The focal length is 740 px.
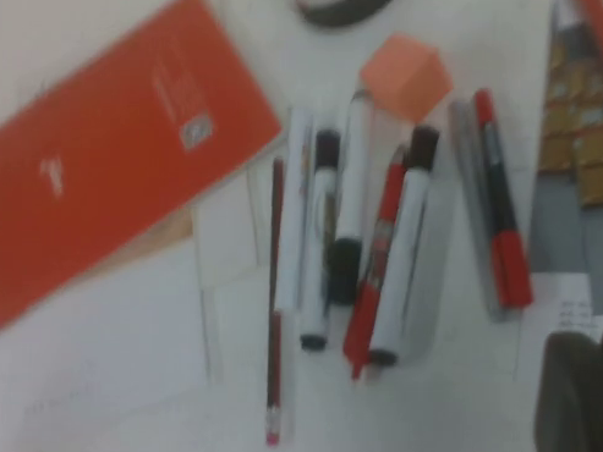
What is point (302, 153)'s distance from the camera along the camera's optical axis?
466mm

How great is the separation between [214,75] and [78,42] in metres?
0.18

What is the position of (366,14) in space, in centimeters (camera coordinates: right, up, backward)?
(4.4, 14.4, -50.8)

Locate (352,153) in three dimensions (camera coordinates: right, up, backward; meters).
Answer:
(0.030, 0.043, -0.440)

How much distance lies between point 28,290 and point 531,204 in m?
0.35

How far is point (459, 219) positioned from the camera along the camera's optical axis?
1.311 feet

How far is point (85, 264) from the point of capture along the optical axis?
0.52 m

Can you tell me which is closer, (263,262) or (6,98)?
(263,262)

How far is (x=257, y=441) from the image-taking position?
15.40 inches

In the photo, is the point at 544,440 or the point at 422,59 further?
the point at 422,59

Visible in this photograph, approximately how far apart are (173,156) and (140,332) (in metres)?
0.13

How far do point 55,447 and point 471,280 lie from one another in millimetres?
273

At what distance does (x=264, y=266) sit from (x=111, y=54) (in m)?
0.28

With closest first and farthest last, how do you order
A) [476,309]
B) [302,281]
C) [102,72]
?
1. [476,309]
2. [302,281]
3. [102,72]

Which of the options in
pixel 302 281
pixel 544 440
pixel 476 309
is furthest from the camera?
pixel 302 281

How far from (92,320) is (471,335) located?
257 mm

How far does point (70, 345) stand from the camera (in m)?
0.49

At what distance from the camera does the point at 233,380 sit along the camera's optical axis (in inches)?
16.43

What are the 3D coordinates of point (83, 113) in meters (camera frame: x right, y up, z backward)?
(-0.176, 0.091, -0.606)

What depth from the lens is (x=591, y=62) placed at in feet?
1.35

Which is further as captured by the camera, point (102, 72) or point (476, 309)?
point (102, 72)

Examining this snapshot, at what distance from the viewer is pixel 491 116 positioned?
16.41 inches

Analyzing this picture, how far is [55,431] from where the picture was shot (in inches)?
18.10
